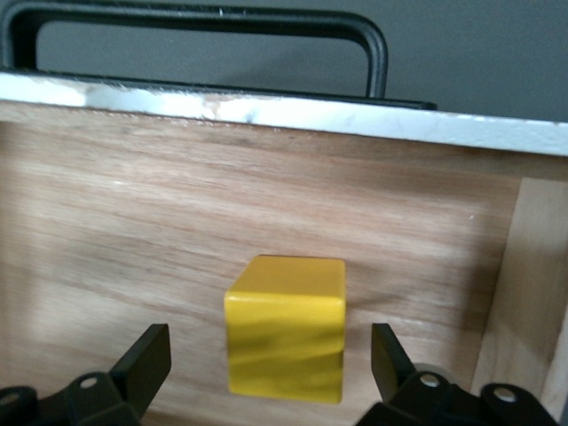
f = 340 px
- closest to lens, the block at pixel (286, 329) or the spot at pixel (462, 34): the block at pixel (286, 329)
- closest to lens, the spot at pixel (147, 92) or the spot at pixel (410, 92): the spot at pixel (147, 92)
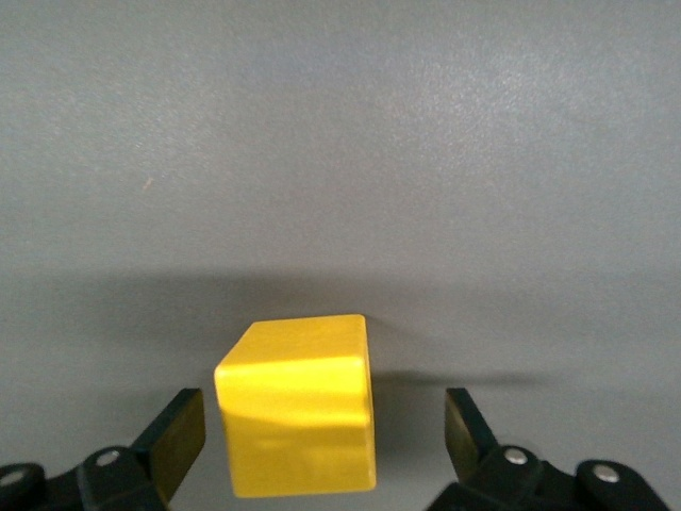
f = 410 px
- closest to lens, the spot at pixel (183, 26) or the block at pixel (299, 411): the block at pixel (299, 411)
